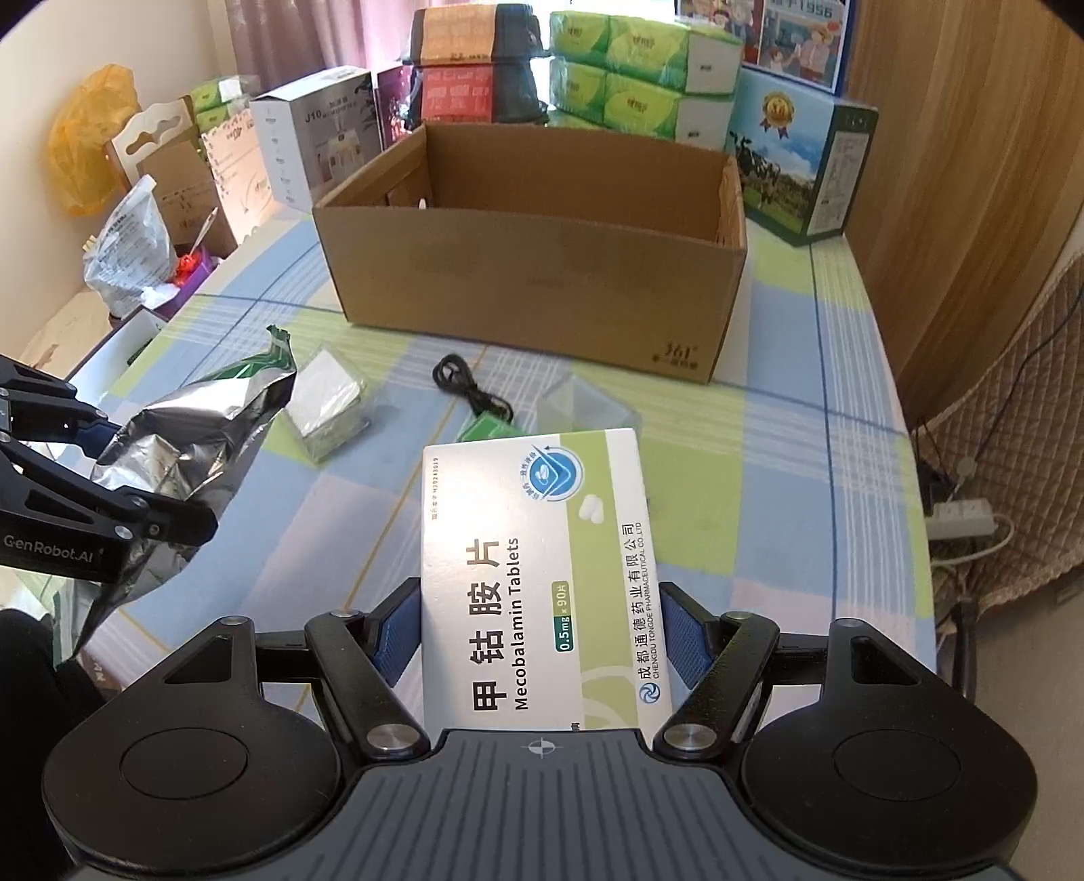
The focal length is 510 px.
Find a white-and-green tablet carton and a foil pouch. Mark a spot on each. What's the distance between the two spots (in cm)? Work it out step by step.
White-and-green tablet carton: at (540, 585), depth ≈ 13.0 cm
Foil pouch: at (190, 444), depth ≈ 17.6 cm
Difference across the image ≈ 15.3 cm
Depth difference = 17.6 - 13.0 = 4.6 cm
Total distance = √(difference across the image² + depth difference²) = √(15.3² + 4.6²) = 16.0 cm
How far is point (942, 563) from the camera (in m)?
0.59
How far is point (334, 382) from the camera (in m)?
0.35
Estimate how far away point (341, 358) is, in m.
0.36
